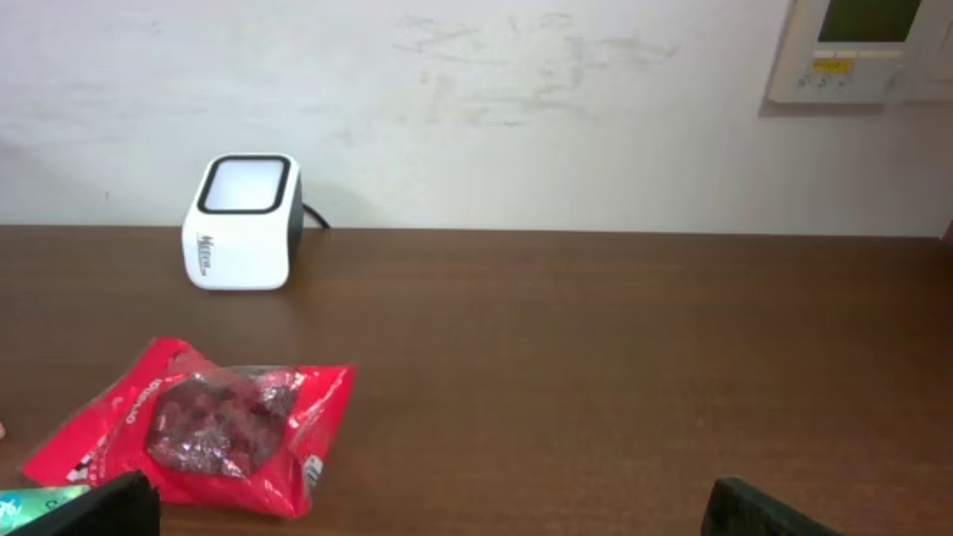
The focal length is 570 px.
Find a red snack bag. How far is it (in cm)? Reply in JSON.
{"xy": [225, 429], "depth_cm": 29.0}
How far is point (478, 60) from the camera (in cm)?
53.8
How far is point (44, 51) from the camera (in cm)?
54.2
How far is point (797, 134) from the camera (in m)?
0.566
